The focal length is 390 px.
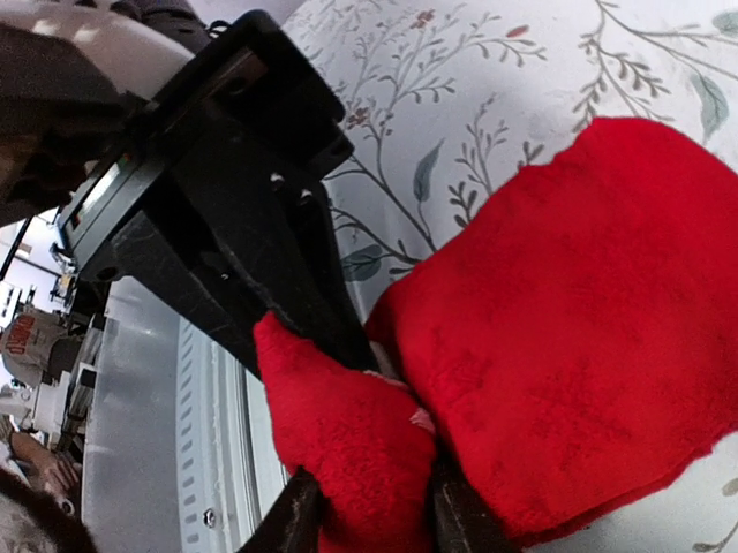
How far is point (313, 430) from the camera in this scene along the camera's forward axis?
8.2cm

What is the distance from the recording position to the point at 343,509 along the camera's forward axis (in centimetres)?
7.3

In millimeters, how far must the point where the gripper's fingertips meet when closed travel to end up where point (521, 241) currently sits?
71

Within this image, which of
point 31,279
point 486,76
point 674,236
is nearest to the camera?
point 674,236

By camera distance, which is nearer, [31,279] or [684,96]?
[684,96]

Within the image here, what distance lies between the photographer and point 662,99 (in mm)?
87

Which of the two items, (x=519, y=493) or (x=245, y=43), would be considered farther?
(x=245, y=43)

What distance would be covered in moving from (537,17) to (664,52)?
64mm

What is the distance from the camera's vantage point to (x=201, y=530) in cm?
16.2

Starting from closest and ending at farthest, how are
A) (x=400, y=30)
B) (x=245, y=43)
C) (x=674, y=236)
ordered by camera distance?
(x=674, y=236) < (x=245, y=43) < (x=400, y=30)

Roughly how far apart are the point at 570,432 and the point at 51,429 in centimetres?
93.1

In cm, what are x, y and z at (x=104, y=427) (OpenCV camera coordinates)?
(-32.7, 18.9, 38.0)

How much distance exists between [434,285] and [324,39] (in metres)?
0.291

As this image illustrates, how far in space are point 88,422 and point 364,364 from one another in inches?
24.75

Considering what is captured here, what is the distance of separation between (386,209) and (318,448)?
10.1 cm

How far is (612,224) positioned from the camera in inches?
3.13

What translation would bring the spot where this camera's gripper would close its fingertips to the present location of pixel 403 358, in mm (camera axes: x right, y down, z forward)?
(7, -29, 11)

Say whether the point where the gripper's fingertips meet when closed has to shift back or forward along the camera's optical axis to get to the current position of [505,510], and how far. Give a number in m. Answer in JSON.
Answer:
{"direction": "back", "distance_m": 0.025}

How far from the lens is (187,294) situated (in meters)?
0.097

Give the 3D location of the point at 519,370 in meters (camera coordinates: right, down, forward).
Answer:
(0.033, 0.021, 0.081)

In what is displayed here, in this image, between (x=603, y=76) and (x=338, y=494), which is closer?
(x=338, y=494)

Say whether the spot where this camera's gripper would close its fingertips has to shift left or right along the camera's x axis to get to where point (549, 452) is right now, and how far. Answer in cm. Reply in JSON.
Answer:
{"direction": "right", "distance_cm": 3.5}

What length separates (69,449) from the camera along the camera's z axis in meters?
0.608

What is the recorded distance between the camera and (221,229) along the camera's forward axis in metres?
0.092

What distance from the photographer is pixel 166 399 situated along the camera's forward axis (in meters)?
0.247

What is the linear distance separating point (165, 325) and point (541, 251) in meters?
0.307

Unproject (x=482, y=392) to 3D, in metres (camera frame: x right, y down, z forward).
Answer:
(0.025, 0.027, 0.084)
